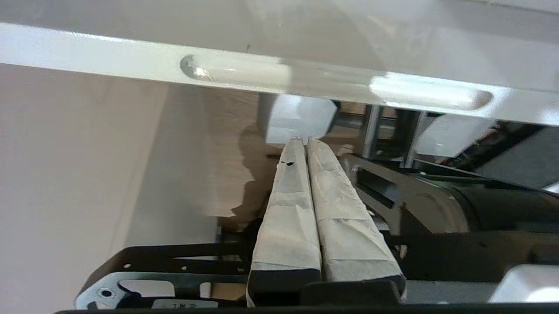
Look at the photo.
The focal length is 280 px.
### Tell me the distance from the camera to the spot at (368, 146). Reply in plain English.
The estimated depth of the spot at (368, 146) from the camera is 66.7 centimeters.

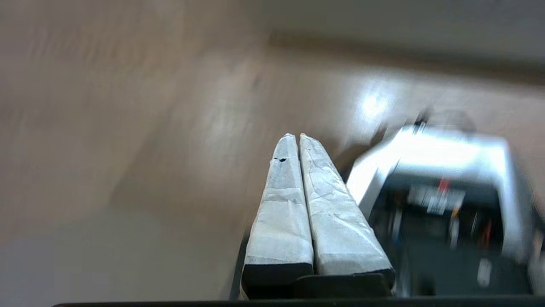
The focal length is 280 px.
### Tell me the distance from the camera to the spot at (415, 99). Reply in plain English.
The estimated depth of the spot at (415, 99) from the camera is 91.4 centimeters.

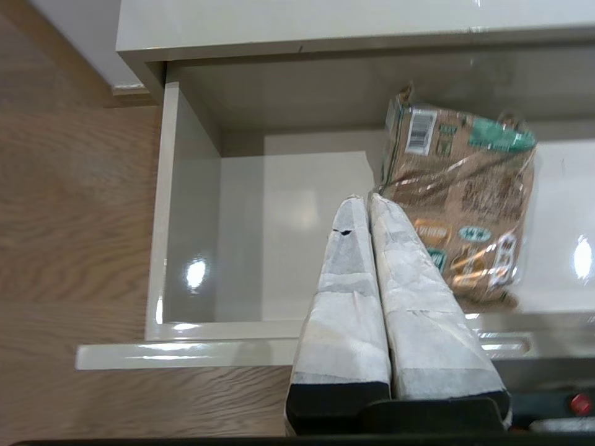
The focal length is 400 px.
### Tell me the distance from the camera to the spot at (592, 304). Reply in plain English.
The estimated depth of the spot at (592, 304) from the camera is 47.3 centimeters.

